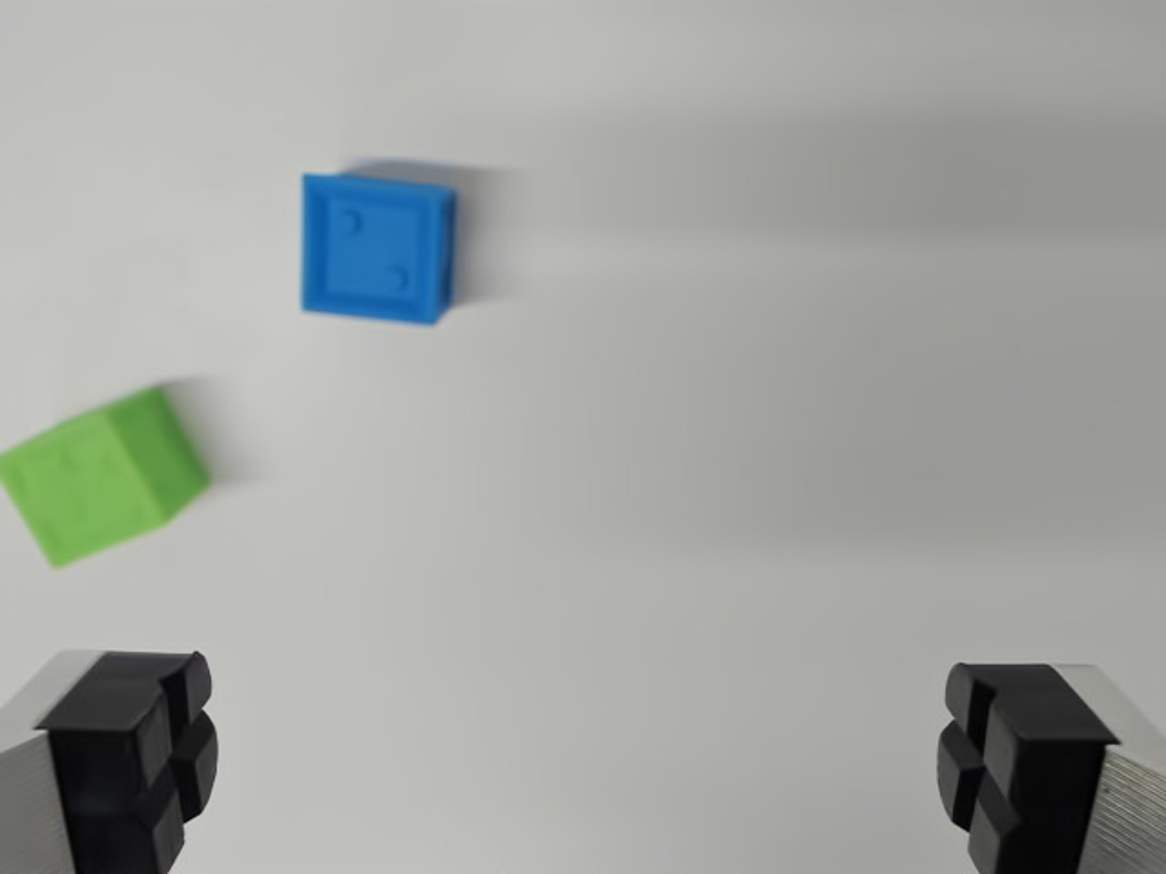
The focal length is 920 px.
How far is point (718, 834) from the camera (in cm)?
49.7
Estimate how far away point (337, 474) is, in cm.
44.3
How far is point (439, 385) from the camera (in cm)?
43.3
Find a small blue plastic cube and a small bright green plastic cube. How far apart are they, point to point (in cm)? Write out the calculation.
Small blue plastic cube: at (379, 246), depth ≈ 37.1 cm
Small bright green plastic cube: at (101, 477), depth ≈ 38.8 cm
Gap across the image ≈ 15.2 cm
Depth gap = 38.8 - 37.1 = 1.7 cm
Distance = sqrt(gap across the image^2 + depth gap^2) = sqrt(15.2^2 + 1.7^2) = 15.3 cm
